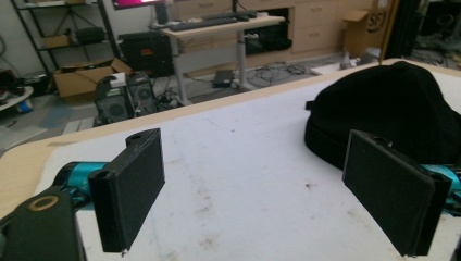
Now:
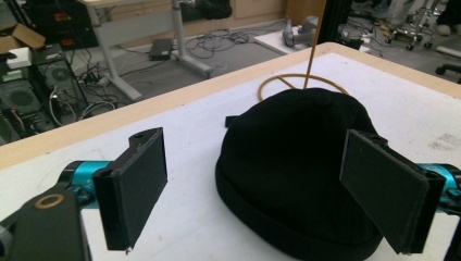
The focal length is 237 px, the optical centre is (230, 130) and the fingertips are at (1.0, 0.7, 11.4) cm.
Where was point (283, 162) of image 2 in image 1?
[365, 116]
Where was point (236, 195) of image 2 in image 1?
[326, 137]
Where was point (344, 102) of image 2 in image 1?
[418, 68]
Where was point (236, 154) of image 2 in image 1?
[323, 114]
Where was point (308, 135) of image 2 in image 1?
[387, 92]
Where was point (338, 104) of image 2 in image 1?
[413, 68]
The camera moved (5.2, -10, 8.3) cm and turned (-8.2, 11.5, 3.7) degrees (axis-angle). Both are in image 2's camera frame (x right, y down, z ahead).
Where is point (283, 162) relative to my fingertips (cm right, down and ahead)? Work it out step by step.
Same point in image 1: (365, 116)
Lens distortion: small
Without the rotation = (365, 116) rotated by (8.2, -11.5, -3.7) degrees = (308, 77)
Shift in y = 77 - 162 = -85 px
Pixels from centre = 77 - 130 = -53 px
Depth = (focal length * move down - pixels from centre * move ahead) / shift = (237 * (-10) - (-53) * 8.3) / (-85) = (-2370 - (-439.9)) / (-85) = -1930.1 / (-85) = 22.7 cm
Right of the camera = (x - centre x) * depth / focal length = (283 - 230) * 22.7 / 237 = 5.1 cm
Down from the camera = (y - centre y) * depth / focal length = (162 - 130) * 22.7 / 237 = 3.1 cm
Offset = (right, down, depth) - fingertips = (5.1, 3.1, 22.7) - (1.0, 0.7, 11.4) = (4.1, 2.4, 11.3) cm
If I closed now, would that point be between the fingertips? no
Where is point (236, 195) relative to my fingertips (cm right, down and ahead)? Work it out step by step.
Same point in image 1: (326, 137)
Lens distortion: small
Without the rotation = (326, 137) rotated by (8.2, -11.5, -3.7) degrees = (274, 99)
Shift in y = 99 - 195 = -96 px
Pixels from centre = 99 - 130 = -31 px
Depth = (focal length * move down - pixels from centre * move ahead) / shift = (237 * (-10) - (-31) * 8.3) / (-96) = (-2370 - (-257.3)) / (-96) = -2112.7 / (-96) = 22.0 cm
Right of the camera = (x - centre x) * depth / focal length = (236 - 230) * 22.0 / 237 = 0.6 cm
Down from the camera = (y - centre y) * depth / focal length = (195 - 130) * 22.0 / 237 = 6.0 cm
Offset = (right, down, depth) - fingertips = (0.6, 6.0, 22.0) - (1.0, 0.7, 11.4) = (-0.4, 5.3, 10.6) cm
If I closed now, would that point be between the fingertips? no
